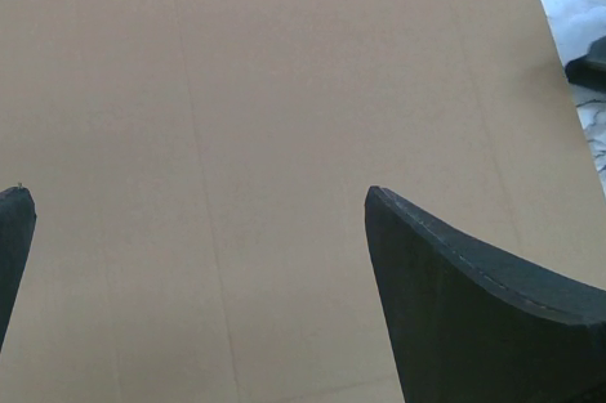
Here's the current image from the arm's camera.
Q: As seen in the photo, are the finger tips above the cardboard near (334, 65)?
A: No.
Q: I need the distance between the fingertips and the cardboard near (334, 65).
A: ~224 mm.
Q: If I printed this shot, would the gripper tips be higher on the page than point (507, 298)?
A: Yes.
